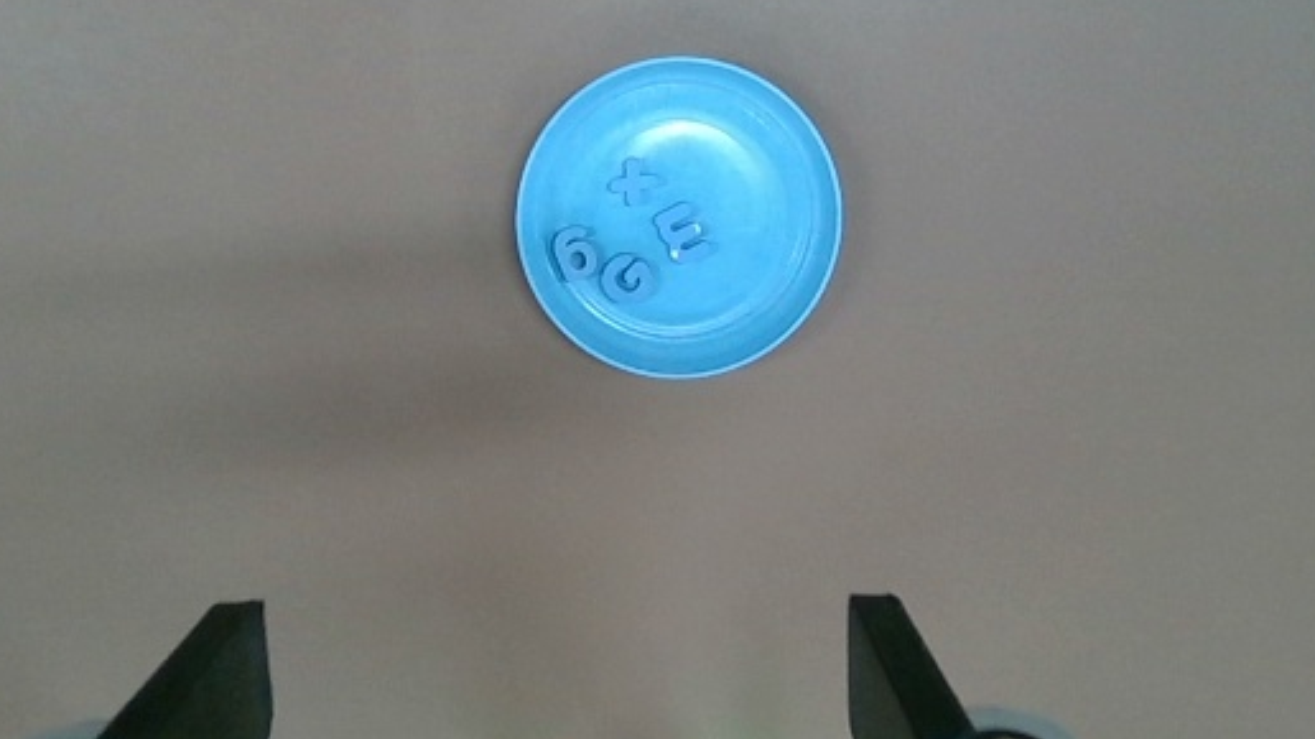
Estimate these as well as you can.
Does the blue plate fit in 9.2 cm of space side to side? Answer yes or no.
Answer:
no
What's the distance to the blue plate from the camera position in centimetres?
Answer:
61.3 cm
